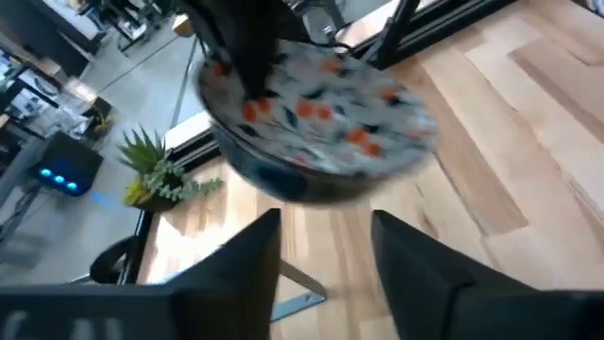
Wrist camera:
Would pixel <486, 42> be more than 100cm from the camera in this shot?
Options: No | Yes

No

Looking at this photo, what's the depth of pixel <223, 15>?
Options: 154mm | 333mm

154mm

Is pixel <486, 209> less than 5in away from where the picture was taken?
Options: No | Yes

No

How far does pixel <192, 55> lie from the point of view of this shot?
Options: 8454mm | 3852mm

3852mm

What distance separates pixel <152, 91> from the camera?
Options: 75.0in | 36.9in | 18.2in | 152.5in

152.5in

